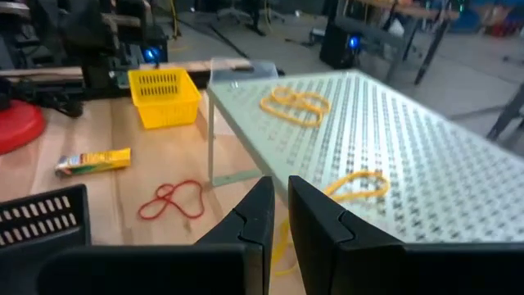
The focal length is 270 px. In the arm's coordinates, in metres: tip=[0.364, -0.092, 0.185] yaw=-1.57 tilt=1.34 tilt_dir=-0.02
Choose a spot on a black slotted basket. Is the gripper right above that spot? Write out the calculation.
Black slotted basket: at (44, 218)
Spot straight below the gripper: (274, 264)
Offset right in the image ≈ -0.229 m
Offset up in the image ≈ 0.107 m
Image right, in the arm's axes = (cos(yaw), sin(yaw)) = (cos(-1.57), sin(-1.57)) = (0.001, -1.000)
Image up, in the arm's axes = (-sin(yaw), cos(yaw)) = (1.000, 0.001)
Move = offset right · image right + offset up · image up = -0.229 · (0.001, -1.000) + 0.107 · (1.000, 0.001) = (0.107, 0.229) m
Goal = tip + move = (0.364, -0.092) + (0.107, 0.229) = (0.471, 0.137) m
Length of the move = √(0.107² + 0.229²) = 0.253 m
Lined up (within 0.02 m)? 0.253 ≥ 0.02, so no
